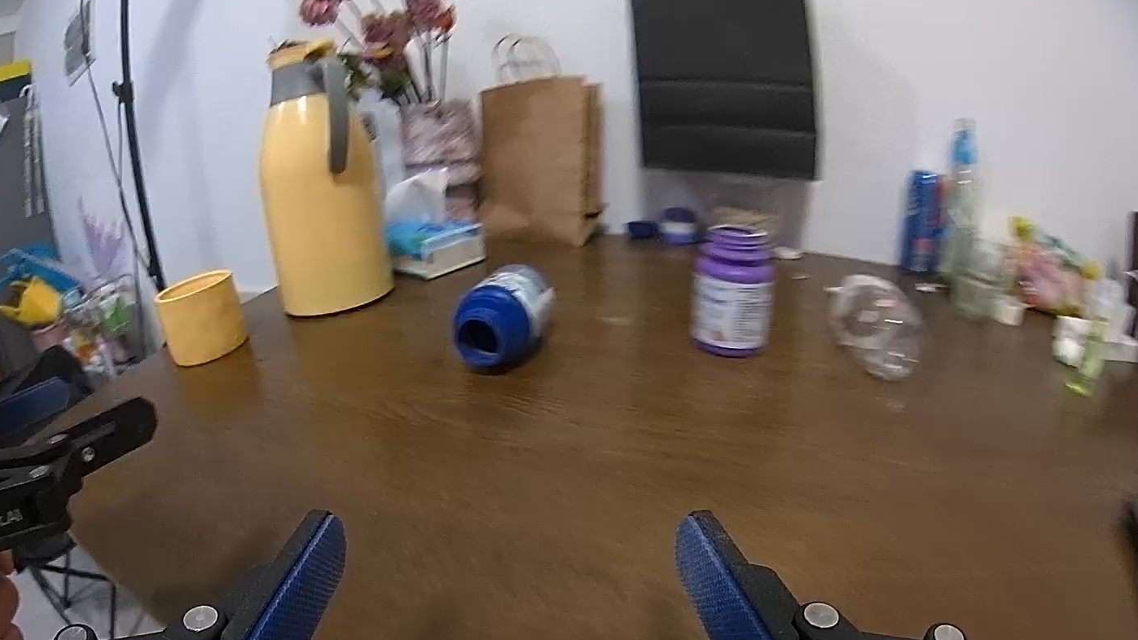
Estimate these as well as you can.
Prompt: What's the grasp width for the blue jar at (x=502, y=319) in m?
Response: approx. 0.06 m

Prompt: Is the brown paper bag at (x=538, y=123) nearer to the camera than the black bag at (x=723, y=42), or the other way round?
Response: the black bag

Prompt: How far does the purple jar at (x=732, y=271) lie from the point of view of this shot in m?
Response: approx. 0.35 m

